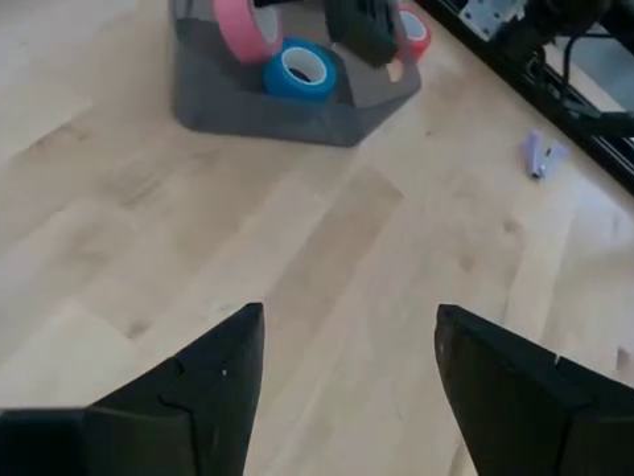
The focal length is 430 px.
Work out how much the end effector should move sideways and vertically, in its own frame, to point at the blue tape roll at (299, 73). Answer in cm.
1.8 cm left and 6.6 cm up.
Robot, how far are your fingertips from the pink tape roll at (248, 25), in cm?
26.2 cm.
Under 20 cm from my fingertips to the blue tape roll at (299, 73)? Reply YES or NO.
NO
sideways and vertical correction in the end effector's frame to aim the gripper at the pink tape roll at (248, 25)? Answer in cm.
5.2 cm left and 9.7 cm up.
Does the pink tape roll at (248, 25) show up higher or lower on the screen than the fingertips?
Higher.
